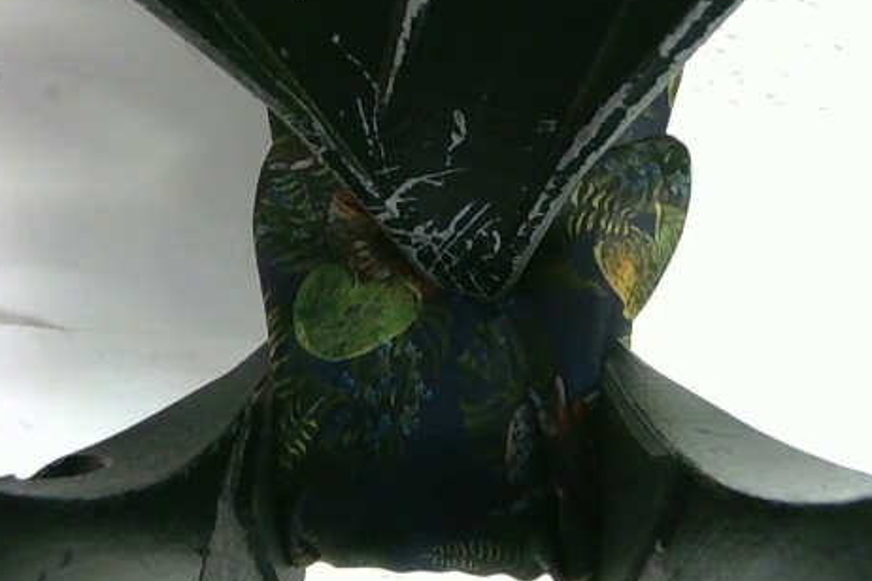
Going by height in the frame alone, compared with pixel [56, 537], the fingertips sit higher.
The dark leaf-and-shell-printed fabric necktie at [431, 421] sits 4.1 in from the camera.
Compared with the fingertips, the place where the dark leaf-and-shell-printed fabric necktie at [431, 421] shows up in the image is lower.
